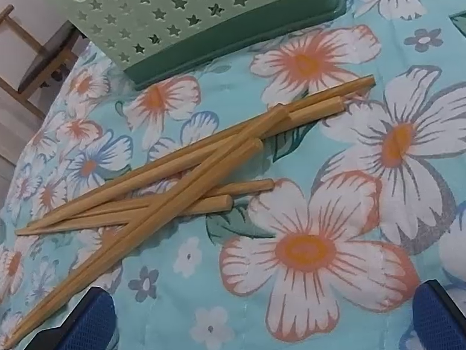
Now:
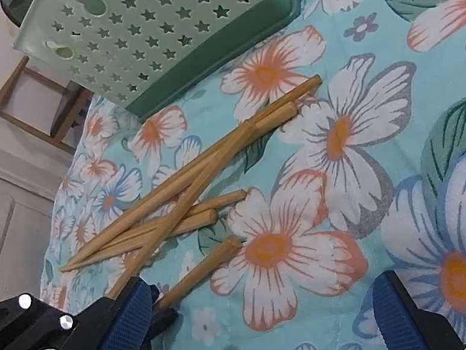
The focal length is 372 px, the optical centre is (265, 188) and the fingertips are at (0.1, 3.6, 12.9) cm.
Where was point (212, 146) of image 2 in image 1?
[233, 127]
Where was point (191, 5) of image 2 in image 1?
out of view
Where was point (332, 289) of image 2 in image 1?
[381, 305]
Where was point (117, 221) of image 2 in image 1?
[98, 190]
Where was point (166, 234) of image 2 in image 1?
[170, 215]
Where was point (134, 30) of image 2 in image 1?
out of view
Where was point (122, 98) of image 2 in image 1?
[124, 59]
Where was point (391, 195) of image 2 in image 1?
[453, 213]
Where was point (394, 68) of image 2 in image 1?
[462, 87]
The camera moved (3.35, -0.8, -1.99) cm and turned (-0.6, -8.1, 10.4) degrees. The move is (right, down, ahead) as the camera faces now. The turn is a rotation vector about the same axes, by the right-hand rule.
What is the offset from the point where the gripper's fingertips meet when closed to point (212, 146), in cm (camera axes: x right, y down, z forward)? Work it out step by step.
Same point in image 1: (233, 127)
Lens distortion: small
With the camera's turn undone = (233, 127) rotated by (0.6, 8.1, -10.4) degrees = (275, 125)
Shift in x = 275 - 212 = 63 px
Pixels from centre = 275 - 265 = 10 px
Depth = (focal length * move right - pixels from centre * move ahead) / shift = (372 * 3.35 - 10 * (-1.99)) / 63 = (1246.2 - (-19.9)) / 63 = 1266.1 / 63 = 20.1 cm
Right of the camera = (x - centre x) * depth / focal length = (212 - 265) * 20.1 / 372 = -2.9 cm
Down from the camera = (y - centre y) * depth / focal length = (146 - 188) * 20.1 / 372 = -2.3 cm
From the fingertips = (right, down, depth) - fingertips = (-2.9, -2.3, 20.1) - (0.1, 3.6, 12.9) = (-3.0, -5.9, 7.2) cm
If I closed now, would that point be between the fingertips? no
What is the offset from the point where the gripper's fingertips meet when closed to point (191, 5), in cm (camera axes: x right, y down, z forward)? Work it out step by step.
Same point in image 1: out of view, so can't triangulate
Depth ≈ 20.7 cm
Right of the camera ≈ -4.6 cm
Down from the camera ≈ -11.3 cm
From the fingertips = (right, down, depth) - fingertips = (-4.6, -11.3, 20.7) - (0.1, 3.6, 12.9) = (-4.7, -14.9, 7.8) cm
If I closed now, would that point be between the fingertips? no
